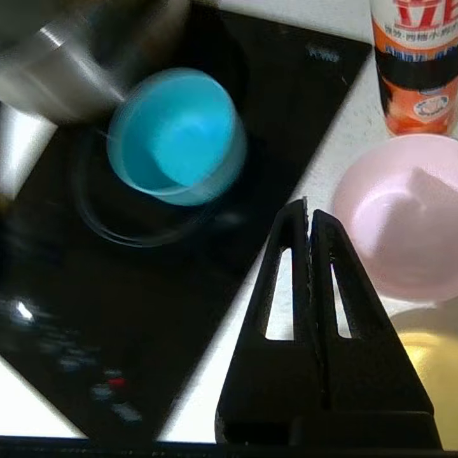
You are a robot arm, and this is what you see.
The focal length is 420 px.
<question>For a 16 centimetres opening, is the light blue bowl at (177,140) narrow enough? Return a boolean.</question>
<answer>true</answer>
